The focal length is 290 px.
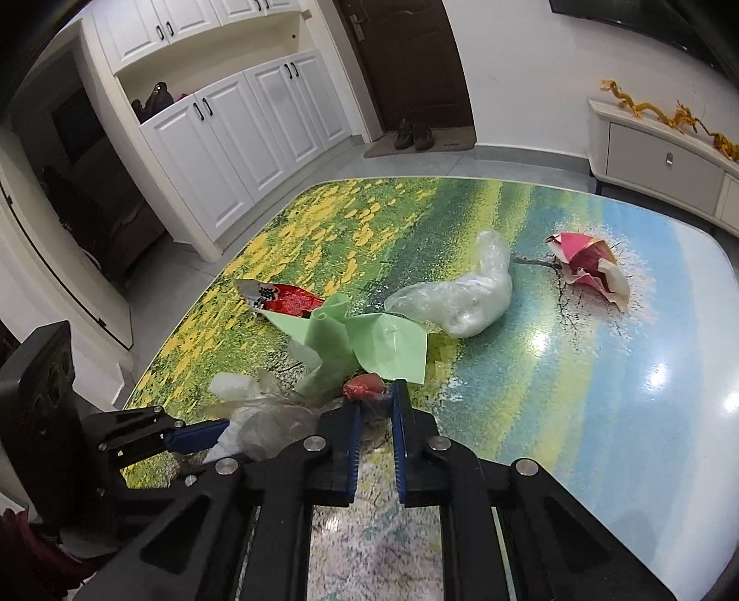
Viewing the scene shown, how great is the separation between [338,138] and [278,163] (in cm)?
62.8

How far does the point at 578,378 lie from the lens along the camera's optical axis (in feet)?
0.42

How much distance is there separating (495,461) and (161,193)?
1721 mm

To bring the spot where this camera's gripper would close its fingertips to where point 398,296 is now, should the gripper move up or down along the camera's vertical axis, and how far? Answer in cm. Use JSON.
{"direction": "up", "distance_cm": 4.7}

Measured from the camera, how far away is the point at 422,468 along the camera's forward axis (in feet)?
0.24

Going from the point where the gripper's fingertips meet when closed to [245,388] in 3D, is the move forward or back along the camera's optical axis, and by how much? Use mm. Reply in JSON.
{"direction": "forward", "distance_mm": 25}

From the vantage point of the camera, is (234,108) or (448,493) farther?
(234,108)

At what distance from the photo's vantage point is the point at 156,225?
2283 millimetres

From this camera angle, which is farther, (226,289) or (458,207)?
(226,289)

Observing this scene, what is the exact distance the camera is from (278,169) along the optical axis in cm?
161.5

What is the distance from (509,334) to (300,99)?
6.928 feet

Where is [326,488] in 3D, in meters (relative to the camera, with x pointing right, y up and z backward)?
(-0.013, -0.046, -0.065)

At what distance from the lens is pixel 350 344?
0.466 ft

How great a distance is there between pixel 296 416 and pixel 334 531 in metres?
0.07

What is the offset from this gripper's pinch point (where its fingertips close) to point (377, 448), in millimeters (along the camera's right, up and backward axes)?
(0, -36, -13)

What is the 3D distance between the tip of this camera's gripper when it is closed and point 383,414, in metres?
0.02

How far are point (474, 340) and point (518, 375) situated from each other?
0.04 metres

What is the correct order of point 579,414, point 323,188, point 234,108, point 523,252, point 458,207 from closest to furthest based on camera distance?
point 579,414 → point 523,252 → point 458,207 → point 323,188 → point 234,108

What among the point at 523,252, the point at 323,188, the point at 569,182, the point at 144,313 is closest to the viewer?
the point at 523,252

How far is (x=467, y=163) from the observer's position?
1313mm

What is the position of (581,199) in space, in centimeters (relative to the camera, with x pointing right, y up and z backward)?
(20.5, 11.5, -21.3)

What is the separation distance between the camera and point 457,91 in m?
1.46

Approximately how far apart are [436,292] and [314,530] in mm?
150

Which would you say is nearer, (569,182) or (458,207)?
(458,207)

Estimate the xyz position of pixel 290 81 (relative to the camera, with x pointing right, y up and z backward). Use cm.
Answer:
(-57.7, 157.9, -139.0)

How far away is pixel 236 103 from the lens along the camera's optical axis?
3.874 ft

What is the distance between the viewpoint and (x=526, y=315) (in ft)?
0.54
